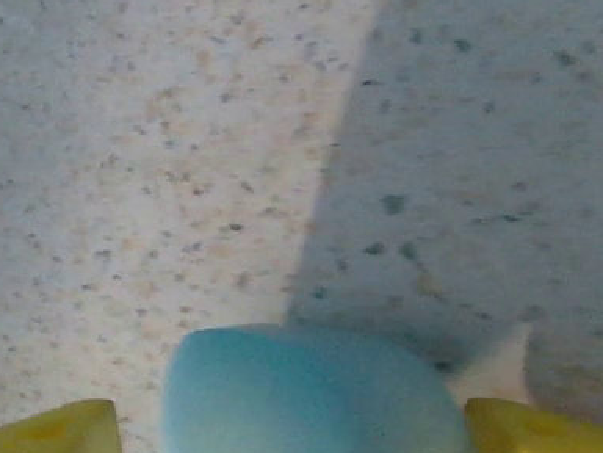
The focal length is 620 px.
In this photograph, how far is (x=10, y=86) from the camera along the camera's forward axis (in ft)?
0.626

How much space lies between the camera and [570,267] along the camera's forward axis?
0.093m

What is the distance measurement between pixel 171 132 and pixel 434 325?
7.8 centimetres

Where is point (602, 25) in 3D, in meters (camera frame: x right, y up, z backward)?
(0.045, 0.030, -0.092)

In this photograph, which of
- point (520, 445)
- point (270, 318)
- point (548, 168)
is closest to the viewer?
point (520, 445)

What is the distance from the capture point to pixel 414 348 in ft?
0.352

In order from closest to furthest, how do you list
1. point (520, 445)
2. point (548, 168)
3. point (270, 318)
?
1. point (520, 445)
2. point (548, 168)
3. point (270, 318)

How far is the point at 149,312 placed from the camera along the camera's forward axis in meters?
0.147

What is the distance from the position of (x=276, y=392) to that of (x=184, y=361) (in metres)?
0.024

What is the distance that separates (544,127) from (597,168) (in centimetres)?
1.0

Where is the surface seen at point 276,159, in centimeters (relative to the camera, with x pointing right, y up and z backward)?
(-0.5, 1.4, -12.7)

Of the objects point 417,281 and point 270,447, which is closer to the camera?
point 270,447

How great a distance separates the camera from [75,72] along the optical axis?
17.1cm

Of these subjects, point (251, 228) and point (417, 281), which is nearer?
point (417, 281)

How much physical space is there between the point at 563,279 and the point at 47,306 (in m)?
0.137

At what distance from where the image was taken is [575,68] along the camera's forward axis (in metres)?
0.094

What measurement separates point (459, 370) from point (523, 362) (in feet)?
0.035

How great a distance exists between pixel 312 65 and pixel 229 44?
2.4cm

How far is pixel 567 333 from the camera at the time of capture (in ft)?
0.306

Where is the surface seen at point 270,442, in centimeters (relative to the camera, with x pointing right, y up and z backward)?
(-0.4, -3.0, -8.7)

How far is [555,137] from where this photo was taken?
0.095 metres

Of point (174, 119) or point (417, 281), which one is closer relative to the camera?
point (417, 281)

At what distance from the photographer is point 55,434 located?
7.8cm
